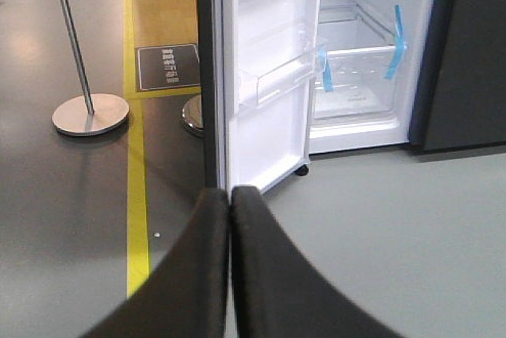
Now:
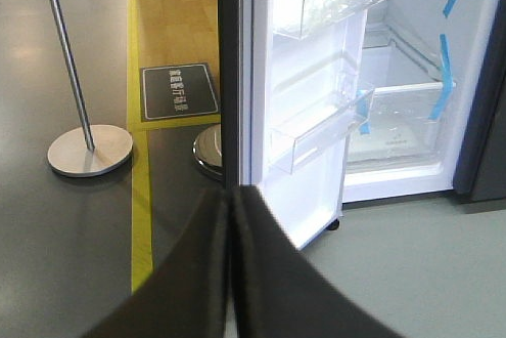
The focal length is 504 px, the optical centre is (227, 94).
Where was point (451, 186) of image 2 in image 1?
[407, 140]
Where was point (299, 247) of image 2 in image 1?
[270, 184]
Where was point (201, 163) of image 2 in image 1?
[190, 125]
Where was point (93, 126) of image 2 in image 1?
[93, 95]
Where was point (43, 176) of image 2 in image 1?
[49, 135]
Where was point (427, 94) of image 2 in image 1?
[383, 56]
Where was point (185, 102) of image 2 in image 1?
[176, 76]
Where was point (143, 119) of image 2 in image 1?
[138, 89]
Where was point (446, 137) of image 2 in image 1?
[401, 95]
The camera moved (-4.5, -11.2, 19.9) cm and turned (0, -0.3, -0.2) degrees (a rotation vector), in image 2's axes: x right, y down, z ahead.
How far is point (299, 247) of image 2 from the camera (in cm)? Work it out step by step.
In image 1: (270, 184)
Lens distortion: small
Corrected for the turn = (270, 184) rotated by (0, 0.3, 0.2) degrees = (272, 184)
Disparity in y = 184 - 247 = -63 px
Pixels from centre = 184 - 94 = 90 px
Depth = (focal length * move down - pixels from centre * move ahead) / disparity = (504 * (-11.2) - 90 * 19.9) / (-63) = (-5644.8 - 1791) / (-63) = -7435.8 / (-63) = 118.0 cm
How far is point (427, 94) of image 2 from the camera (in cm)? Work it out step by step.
In image 1: (383, 56)
Lens distortion: small
Corrected for the turn = (383, 56) rotated by (0, 0.3, 0.2) degrees = (386, 56)
Disparity in x = 386 - 427 = -41 px
Pixels from centre = 386 - 227 = 159 px
Depth = (focal length * move right - pixels from centre * move ahead) / disparity = (504 * (-4.5) - 159 * 19.9) / (-41) = (-2268 - 3164.1) / (-41) = -5432.1 / (-41) = 132.5 cm
